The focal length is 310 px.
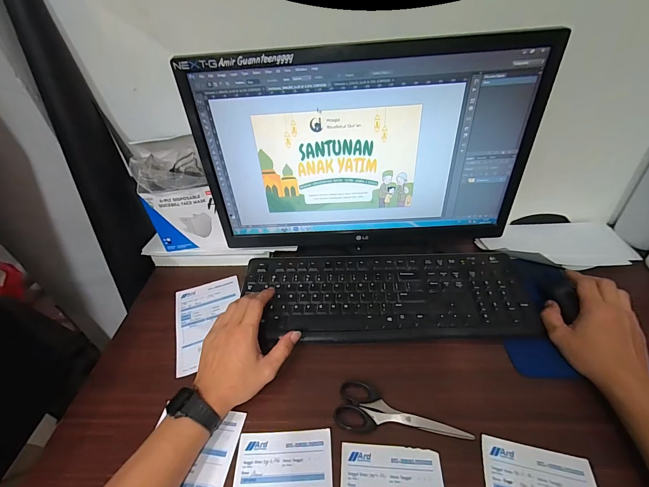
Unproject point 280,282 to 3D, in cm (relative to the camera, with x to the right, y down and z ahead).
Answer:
(-7.2, 6.3, 50.8)

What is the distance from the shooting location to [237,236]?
1.632 feet

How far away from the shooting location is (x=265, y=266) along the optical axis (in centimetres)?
53.4

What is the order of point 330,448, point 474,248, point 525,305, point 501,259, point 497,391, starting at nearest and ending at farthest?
point 330,448 < point 497,391 < point 525,305 < point 501,259 < point 474,248

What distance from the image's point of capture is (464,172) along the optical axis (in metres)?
0.425

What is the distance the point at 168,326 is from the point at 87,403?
138 mm

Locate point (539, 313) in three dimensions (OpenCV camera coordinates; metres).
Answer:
(0.304, 0.099, 0.438)

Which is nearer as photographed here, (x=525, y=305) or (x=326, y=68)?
(x=326, y=68)

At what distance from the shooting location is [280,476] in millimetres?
332

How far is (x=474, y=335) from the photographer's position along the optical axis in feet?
1.415

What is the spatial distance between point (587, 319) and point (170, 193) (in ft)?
1.989

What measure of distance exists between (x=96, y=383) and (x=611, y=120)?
2.940 feet

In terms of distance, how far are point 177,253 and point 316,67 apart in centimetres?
39.7

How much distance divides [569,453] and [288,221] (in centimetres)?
43.7

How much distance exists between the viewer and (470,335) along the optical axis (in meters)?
0.432

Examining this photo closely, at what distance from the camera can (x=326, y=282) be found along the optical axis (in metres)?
0.501

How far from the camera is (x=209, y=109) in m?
0.383

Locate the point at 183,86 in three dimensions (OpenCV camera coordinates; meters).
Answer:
(-0.168, -0.186, 0.368)

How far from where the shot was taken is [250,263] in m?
0.552

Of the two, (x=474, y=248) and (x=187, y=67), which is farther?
(x=474, y=248)

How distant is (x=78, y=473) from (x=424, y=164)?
0.555 metres

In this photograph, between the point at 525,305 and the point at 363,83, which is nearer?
the point at 363,83

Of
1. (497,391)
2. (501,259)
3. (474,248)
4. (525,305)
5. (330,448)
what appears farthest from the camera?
(474,248)
